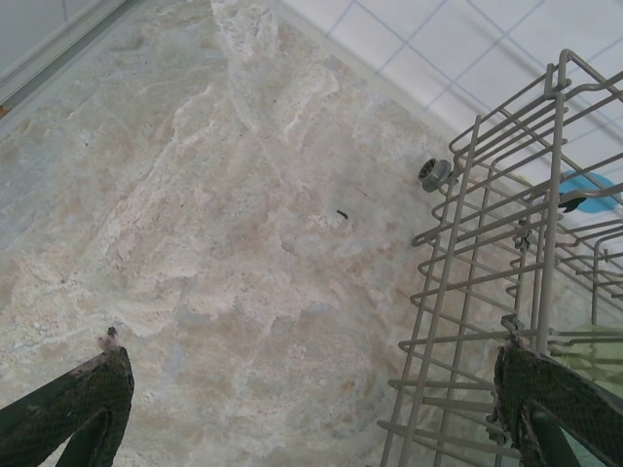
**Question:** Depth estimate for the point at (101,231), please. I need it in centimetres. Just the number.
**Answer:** 26.6

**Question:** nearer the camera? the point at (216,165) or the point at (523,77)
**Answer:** point at (216,165)

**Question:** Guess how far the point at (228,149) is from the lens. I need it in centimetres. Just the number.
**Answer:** 32.8

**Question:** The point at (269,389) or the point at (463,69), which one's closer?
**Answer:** point at (269,389)

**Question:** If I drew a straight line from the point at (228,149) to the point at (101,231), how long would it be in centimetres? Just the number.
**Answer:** 12.1

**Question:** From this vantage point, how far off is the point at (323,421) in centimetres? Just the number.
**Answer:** 28.7

